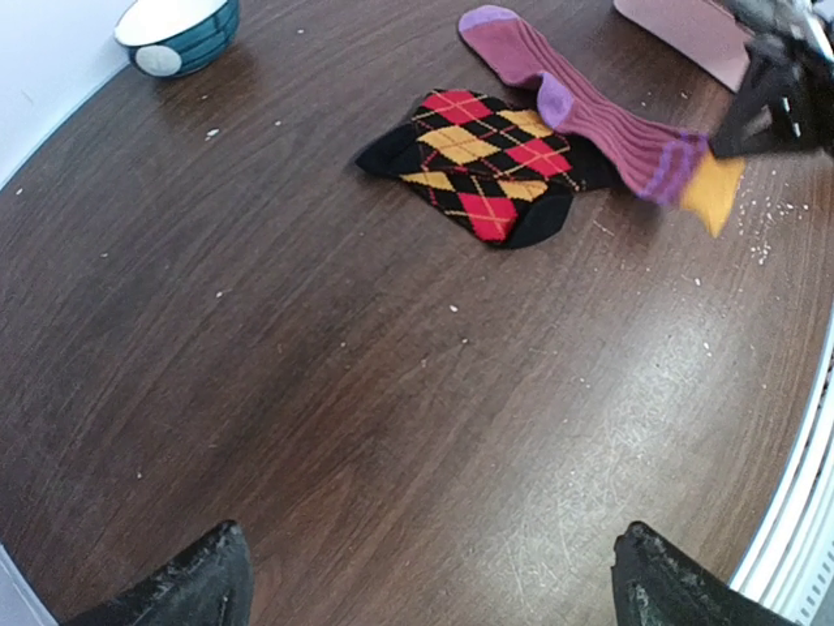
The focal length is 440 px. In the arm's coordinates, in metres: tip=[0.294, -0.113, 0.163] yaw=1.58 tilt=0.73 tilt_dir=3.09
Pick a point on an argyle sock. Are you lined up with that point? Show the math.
Argyle sock: at (482, 159)
Going straight down, the gripper lands at: (418, 498)
Error right in the image ≈ 0.043 m
Error up in the image ≈ 0.223 m
Image right, in the arm's axes = (cos(yaw), sin(yaw)) = (cos(1.58), sin(1.58)) = (-0.009, 1.000)
Image up, in the arm's axes = (-sin(yaw), cos(yaw)) = (-1.000, -0.009)
Move = error right · image right + error up · image up = 0.043 · (-0.009, 1.000) + 0.223 · (-1.000, -0.009) = (-0.223, 0.041) m
Goal = tip + move = (0.294, -0.113) + (-0.223, 0.041) = (0.071, -0.072) m
Length of the move = √((-0.223)² + 0.041²) = 0.227 m
Lined up (within 0.02 m)? 0.227 ≥ 0.02, so no
